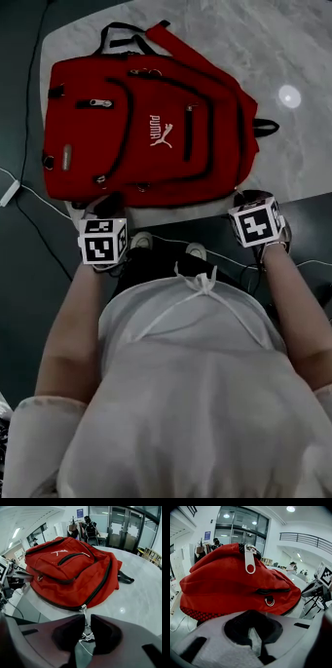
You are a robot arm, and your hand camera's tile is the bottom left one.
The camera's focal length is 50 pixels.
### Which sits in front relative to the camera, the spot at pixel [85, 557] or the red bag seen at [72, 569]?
the red bag seen at [72, 569]

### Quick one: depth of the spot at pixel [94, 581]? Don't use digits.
sixteen centimetres

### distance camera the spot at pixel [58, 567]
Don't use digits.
sixteen centimetres

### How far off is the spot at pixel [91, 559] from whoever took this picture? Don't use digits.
twenty-two centimetres

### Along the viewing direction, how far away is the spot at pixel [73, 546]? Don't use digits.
twenty-two centimetres

